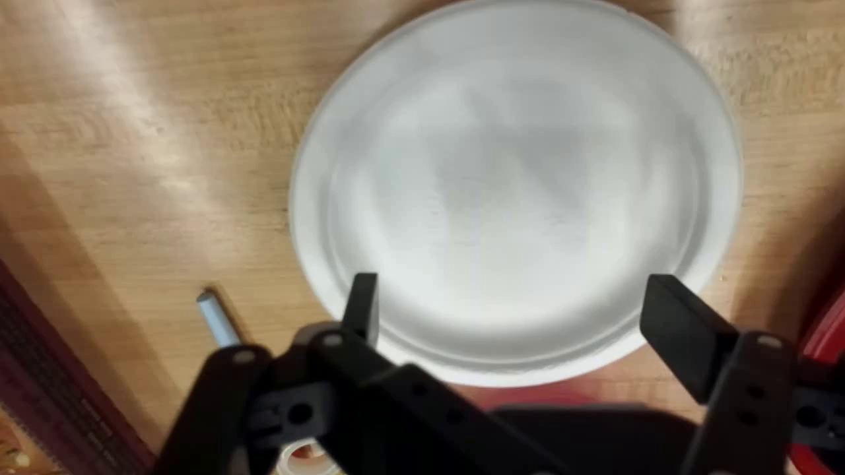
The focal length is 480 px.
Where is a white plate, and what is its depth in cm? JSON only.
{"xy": [517, 169], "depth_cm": 17.5}
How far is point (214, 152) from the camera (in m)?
0.182
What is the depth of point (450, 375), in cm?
20.8
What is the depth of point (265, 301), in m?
0.221
